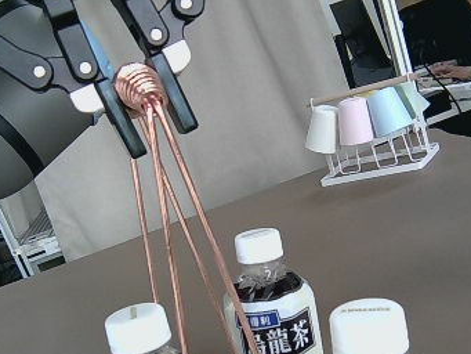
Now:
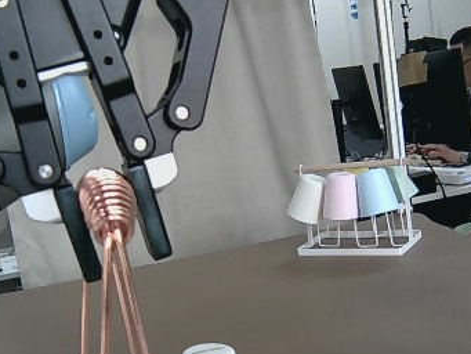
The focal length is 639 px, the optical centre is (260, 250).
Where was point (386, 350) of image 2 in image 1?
[417, 250]
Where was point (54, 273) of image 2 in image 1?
[94, 245]
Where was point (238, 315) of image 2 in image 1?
hidden
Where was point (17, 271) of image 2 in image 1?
[59, 250]
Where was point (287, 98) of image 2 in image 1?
[290, 39]
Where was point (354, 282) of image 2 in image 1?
[379, 199]
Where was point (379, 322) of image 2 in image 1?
[407, 229]
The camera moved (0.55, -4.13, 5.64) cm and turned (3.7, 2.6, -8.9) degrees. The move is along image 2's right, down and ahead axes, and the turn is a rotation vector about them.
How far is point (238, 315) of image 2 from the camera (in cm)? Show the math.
Match in image 1: hidden, so can't triangulate
Depth by eye ≈ 104.5 cm
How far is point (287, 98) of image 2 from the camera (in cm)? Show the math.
Match in image 1: (290, 39)
Lens distortion: small
Without the rotation = (290, 39) rotated by (-3.7, -2.6, 8.9) degrees = (289, 89)
Shift in y = 89 - 98 = -9 px, too small to triangulate
Depth by eye ≈ 201.9 cm
